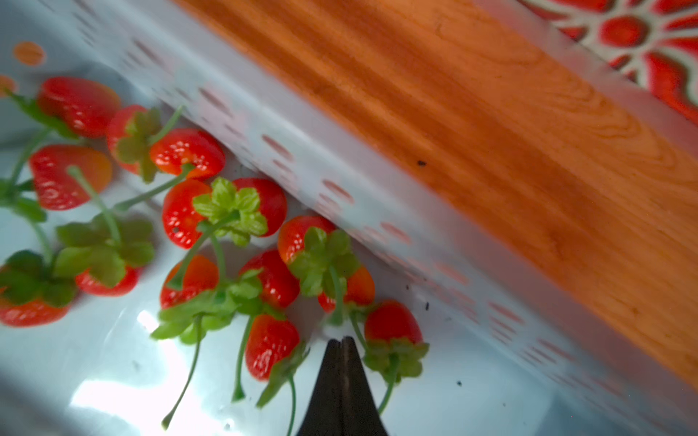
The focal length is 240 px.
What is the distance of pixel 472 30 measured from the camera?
13.8 cm

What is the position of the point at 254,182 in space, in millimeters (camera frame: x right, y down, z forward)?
(-39, -13, 108)

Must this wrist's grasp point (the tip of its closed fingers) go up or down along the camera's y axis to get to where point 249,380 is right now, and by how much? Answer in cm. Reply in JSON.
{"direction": "down", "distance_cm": 2.0}

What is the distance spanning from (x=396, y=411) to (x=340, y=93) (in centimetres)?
14.8

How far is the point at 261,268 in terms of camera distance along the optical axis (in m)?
0.101

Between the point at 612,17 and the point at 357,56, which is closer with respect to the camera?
the point at 357,56

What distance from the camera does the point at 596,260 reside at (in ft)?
0.447

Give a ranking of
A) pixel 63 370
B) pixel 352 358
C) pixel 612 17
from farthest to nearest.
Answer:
pixel 612 17 > pixel 63 370 > pixel 352 358

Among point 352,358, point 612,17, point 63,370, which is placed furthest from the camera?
point 612,17

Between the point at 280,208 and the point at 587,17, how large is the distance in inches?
8.71

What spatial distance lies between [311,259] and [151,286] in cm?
7.4

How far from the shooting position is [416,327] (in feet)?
0.356

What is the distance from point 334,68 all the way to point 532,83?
0.115 m

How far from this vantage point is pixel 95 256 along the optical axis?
9.4 cm

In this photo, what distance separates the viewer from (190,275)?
9.7 centimetres

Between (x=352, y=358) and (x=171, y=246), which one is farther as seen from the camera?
(x=171, y=246)

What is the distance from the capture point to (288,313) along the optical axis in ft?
0.372

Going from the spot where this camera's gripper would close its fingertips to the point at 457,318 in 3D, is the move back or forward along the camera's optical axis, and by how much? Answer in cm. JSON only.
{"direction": "forward", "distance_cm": 2.5}

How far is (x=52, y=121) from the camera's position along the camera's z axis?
9.7 cm

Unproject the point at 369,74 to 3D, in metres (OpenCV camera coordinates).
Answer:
(0.015, -0.068, 0.129)

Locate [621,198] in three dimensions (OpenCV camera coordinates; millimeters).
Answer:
(161, -8, 141)

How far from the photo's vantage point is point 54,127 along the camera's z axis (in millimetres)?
98

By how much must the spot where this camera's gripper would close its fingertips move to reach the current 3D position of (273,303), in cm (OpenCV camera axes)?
(-2.9, -1.6, 0.7)

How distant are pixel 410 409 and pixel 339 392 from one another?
0.236ft

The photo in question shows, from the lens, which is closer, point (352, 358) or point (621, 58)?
point (352, 358)

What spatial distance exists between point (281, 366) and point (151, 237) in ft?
0.253

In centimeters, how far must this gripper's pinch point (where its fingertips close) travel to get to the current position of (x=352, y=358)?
1.5
